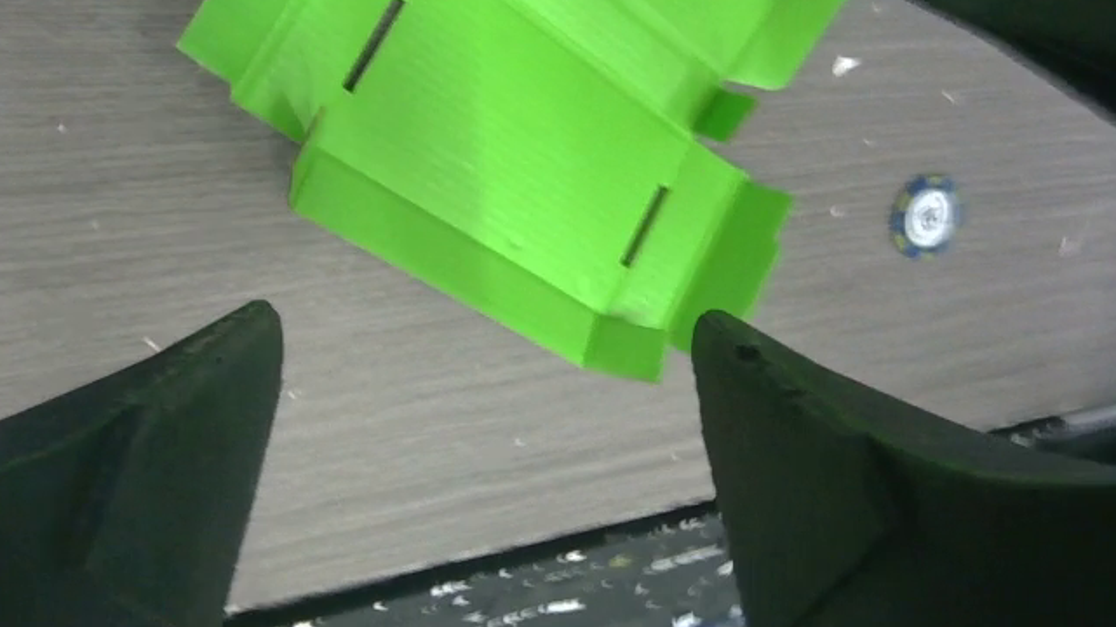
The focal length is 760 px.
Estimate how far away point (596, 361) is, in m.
0.279
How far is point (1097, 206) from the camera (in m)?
0.386
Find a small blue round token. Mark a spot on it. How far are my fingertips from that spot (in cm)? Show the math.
Where the fingertips would meet: pixel (483, 319), depth ≈ 14.9 cm
Small blue round token: pixel (928, 208), depth ≈ 34.2 cm
Forward = object depth - fingertip depth = 34.2 - 14.9 = 19.3 cm
Right of the fingertips ≈ 20.1 cm
Down from the fingertips ≈ -2.8 cm
Distance = sqrt(forward^2 + right^2 + down^2) = sqrt(19.3^2 + 20.1^2 + (-2.8)^2) = 28.0 cm
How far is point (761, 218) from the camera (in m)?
0.293
